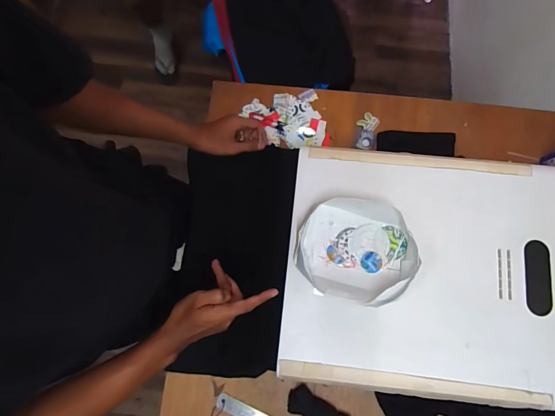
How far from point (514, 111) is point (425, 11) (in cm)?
128.7

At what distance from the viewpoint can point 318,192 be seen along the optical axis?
0.602 metres

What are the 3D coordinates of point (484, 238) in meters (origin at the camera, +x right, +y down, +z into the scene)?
(0.360, 0.053, 0.560)

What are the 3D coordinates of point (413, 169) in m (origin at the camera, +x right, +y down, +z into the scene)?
(0.248, -0.070, 0.590)

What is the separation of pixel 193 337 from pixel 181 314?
44mm

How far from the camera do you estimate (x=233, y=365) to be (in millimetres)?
681

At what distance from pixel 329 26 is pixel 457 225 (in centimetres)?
71.6

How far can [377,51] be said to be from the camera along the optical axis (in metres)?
1.709

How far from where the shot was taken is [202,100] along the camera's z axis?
171.1cm

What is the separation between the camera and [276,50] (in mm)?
1075

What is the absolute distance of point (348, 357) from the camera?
0.547 metres

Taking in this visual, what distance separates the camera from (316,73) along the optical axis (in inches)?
42.75

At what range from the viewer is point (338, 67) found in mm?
1048

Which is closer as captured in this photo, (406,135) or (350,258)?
(350,258)

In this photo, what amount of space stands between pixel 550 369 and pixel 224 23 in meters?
1.192

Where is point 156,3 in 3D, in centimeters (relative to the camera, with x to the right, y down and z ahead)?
(-59.0, -101.2, 164.4)

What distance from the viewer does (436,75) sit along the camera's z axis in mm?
1673

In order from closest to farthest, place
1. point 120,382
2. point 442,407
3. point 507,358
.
point 120,382, point 507,358, point 442,407

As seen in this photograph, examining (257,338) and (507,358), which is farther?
(257,338)

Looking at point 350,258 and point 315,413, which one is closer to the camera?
point 350,258

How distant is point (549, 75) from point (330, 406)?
167.2cm

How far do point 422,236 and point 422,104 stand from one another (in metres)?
0.377

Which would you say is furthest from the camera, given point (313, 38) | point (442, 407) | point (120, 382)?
point (313, 38)
